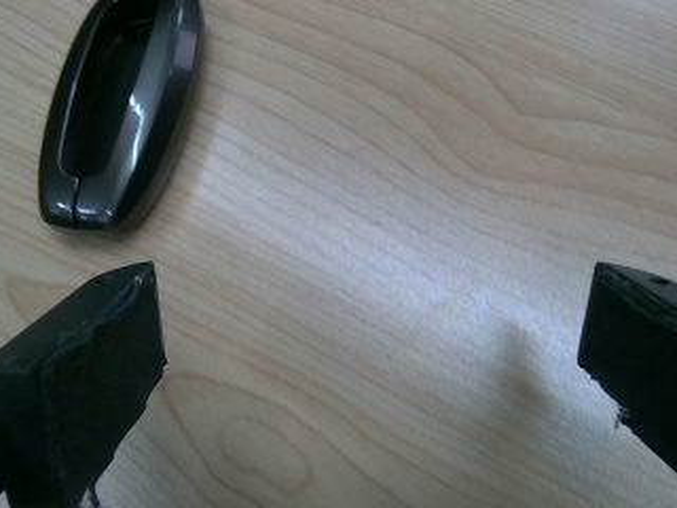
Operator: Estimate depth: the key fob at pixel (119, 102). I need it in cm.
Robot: 13.0 centimeters
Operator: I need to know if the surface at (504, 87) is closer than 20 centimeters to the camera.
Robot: Yes
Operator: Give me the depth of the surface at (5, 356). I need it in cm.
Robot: 5.7 centimeters
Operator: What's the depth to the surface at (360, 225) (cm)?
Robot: 13.2 centimeters
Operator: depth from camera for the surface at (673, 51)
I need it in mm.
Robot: 145 millimeters
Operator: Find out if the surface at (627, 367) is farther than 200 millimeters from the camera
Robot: No
